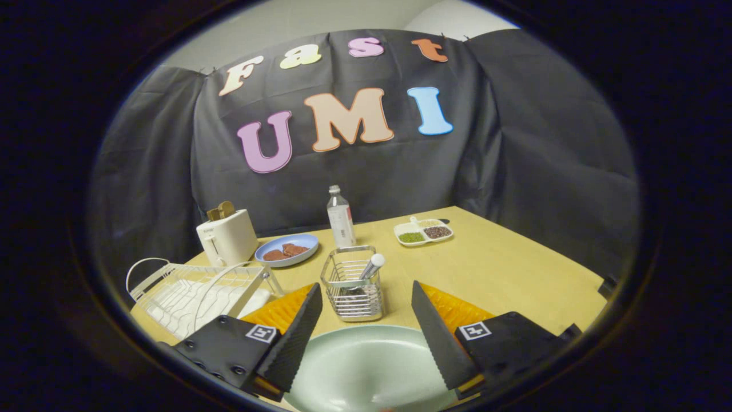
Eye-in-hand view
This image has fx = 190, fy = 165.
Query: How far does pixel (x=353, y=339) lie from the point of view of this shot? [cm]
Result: Roughly 20.6 centimetres
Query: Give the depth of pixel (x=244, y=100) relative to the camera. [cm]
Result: Roughly 62.3 centimetres
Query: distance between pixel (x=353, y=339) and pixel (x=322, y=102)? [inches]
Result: Roughly 36.5 inches
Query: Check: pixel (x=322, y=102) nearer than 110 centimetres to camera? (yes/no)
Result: Yes
